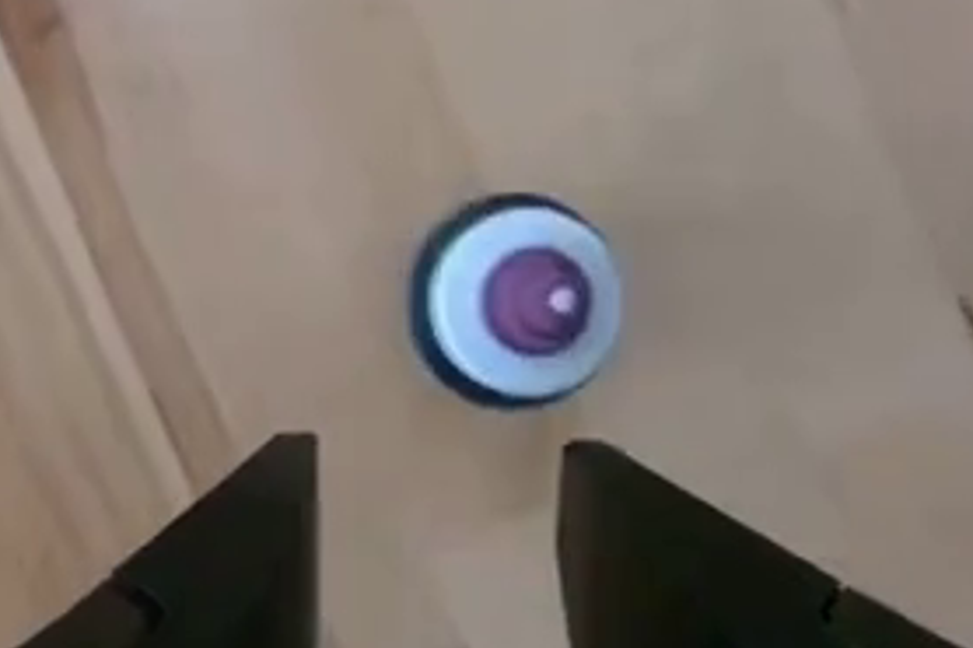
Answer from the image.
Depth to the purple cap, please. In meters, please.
0.155 m
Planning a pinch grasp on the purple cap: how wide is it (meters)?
0.014 m
